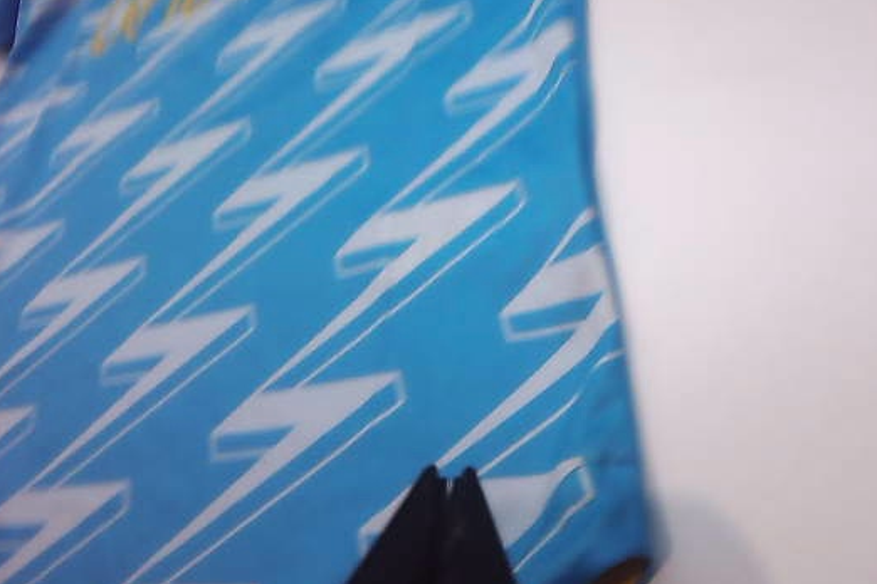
How far are the gripper fingertips from the jersey seen at (284, 222)? Answer: 292mm.
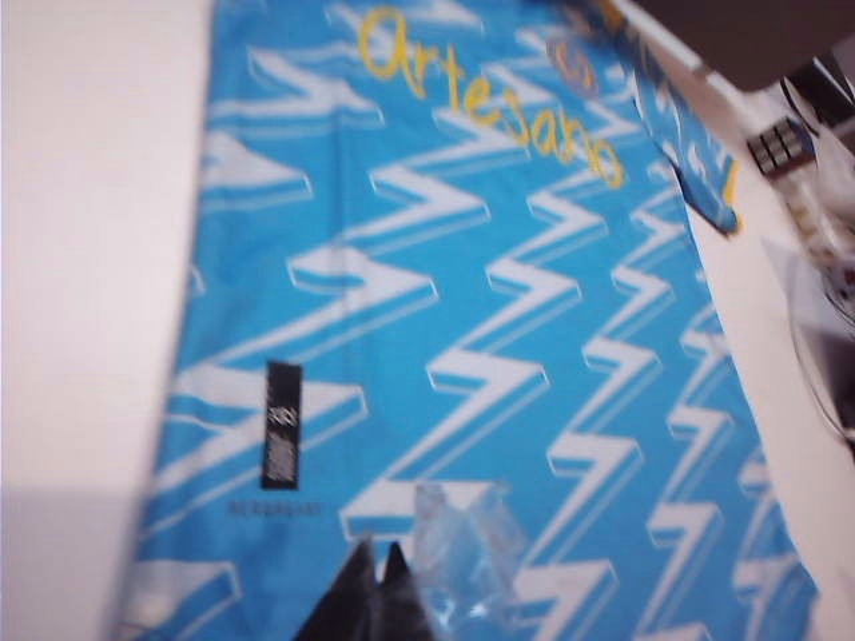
How far are the gripper fingertips from the jersey seen at (468, 309)? Answer: 257mm.
